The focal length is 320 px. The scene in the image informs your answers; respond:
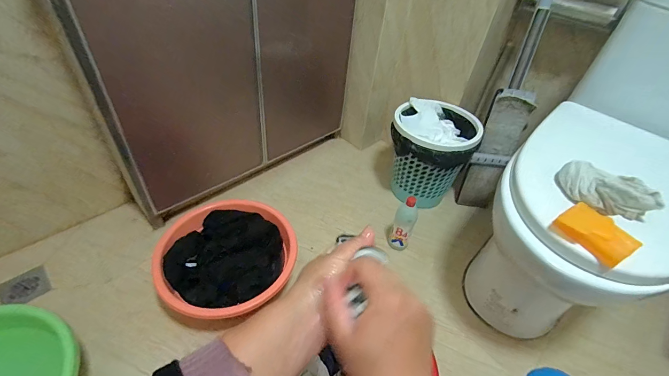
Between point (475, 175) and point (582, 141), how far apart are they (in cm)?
34.6

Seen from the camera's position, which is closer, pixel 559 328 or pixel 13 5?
pixel 13 5

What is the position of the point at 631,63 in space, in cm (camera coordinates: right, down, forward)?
(70.3, -29.4, 76.5)

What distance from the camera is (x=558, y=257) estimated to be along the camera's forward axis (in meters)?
0.54

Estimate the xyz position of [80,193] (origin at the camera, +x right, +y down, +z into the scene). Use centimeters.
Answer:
(-75.1, 1.5, 95.9)

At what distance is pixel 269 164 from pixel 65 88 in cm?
58.9

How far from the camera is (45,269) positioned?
33.65 inches

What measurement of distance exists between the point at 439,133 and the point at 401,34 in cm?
35.2

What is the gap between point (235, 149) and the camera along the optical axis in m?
1.07

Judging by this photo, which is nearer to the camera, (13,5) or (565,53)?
(13,5)

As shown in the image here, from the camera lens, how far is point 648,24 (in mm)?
707

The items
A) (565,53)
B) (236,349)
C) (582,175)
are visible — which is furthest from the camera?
(565,53)

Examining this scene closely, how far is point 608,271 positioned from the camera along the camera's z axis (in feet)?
1.64

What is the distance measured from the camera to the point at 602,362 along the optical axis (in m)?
0.78

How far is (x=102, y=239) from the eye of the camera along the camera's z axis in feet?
3.04

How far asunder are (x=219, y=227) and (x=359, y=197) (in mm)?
489

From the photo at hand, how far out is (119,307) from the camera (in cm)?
81.1

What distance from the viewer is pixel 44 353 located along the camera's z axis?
2.390 ft

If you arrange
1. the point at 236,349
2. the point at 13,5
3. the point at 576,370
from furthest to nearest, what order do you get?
the point at 576,370
the point at 13,5
the point at 236,349

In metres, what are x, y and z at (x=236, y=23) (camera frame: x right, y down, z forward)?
(-0.260, -0.439, 0.864)

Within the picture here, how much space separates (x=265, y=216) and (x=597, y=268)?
732 millimetres

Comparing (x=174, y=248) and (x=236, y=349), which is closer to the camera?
(x=236, y=349)

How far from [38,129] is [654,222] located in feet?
4.72
